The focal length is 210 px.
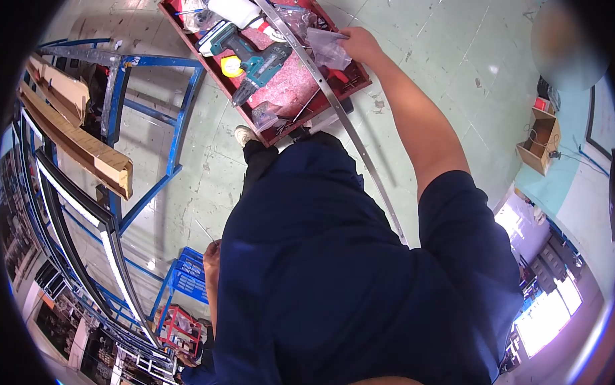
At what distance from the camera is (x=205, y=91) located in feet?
3.563

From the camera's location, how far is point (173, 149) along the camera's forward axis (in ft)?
3.498

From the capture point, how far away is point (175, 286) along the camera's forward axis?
5.599 feet

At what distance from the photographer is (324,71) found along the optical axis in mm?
523

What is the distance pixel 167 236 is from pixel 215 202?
30.18 inches

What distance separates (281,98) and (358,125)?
2.711ft

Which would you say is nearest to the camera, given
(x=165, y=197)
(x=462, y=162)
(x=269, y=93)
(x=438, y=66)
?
(x=462, y=162)

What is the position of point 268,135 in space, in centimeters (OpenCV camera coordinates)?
(-11.7, -16.9, 58.4)

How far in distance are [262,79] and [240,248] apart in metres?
0.425

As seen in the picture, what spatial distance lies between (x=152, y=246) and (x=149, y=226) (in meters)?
0.320

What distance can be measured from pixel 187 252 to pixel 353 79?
6.365ft

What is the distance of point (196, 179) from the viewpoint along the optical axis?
4.551 ft

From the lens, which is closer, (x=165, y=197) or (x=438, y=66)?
(x=438, y=66)

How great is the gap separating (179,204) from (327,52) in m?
1.602

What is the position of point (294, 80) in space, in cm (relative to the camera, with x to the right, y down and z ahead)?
(-3.9, -32.7, 53.5)

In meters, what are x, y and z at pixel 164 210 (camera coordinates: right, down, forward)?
(-1.281, 0.157, 1.508)

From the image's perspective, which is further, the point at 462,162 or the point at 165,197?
the point at 165,197

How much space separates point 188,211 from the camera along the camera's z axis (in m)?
1.527

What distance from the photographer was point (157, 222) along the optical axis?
1586 mm

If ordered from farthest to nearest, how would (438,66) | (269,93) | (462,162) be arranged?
(438,66) > (269,93) > (462,162)

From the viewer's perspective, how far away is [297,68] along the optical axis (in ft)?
1.699

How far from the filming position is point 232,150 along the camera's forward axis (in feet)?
4.254
